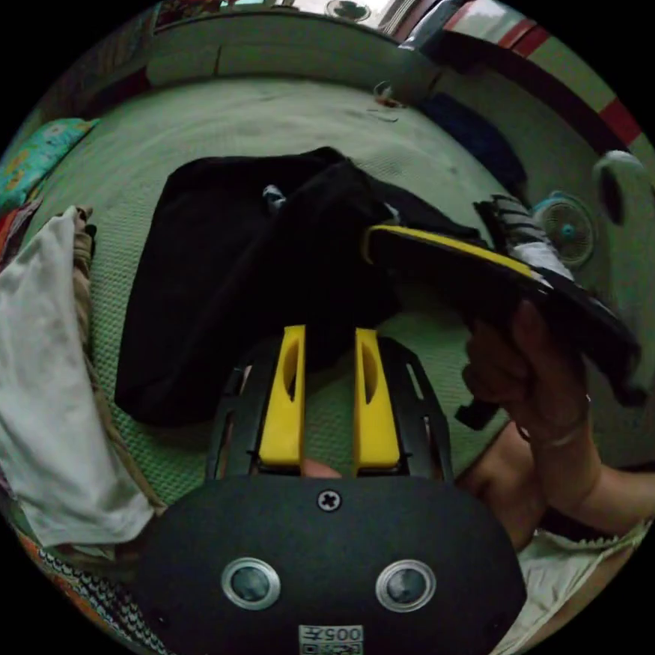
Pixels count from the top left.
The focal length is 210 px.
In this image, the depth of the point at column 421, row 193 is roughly 38.0 cm.
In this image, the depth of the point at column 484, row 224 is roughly 41.4 cm.
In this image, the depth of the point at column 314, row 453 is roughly 19.4 cm.
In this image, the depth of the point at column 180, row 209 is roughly 20.5 cm.
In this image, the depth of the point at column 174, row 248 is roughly 19.6 cm.
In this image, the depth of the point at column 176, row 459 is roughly 15.1 cm.
